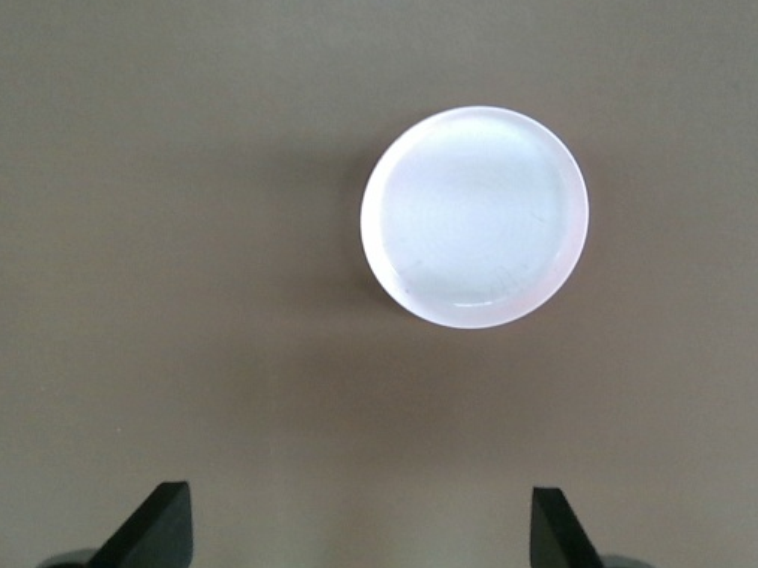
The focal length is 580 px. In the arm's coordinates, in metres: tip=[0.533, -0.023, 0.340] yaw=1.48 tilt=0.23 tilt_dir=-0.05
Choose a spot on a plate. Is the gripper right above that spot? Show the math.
Plate: at (476, 211)
Where the gripper would land: (382, 225)
Gap right in the image: about 0.078 m
Gap up in the image: about 0.010 m
Image right, in the arm's axes = (cos(yaw), sin(yaw)) = (cos(1.48), sin(1.48)) = (0.091, 0.996)
Image up, in the arm's axes = (-sin(yaw), cos(yaw)) = (-0.996, 0.091)
Move = gap right * image right + gap up * image up = 0.078 * (0.091, 0.996) + 0.010 * (-0.996, 0.091) = (-0.003, 0.079) m
New position = tip + move = (0.533, -0.023) + (-0.003, 0.079) = (0.530, 0.056) m
Length of the move = sqrt((-0.003)^2 + 0.079^2) = 0.079 m
Lined up (within 0.02 m)? 0.079 >= 0.02, so no
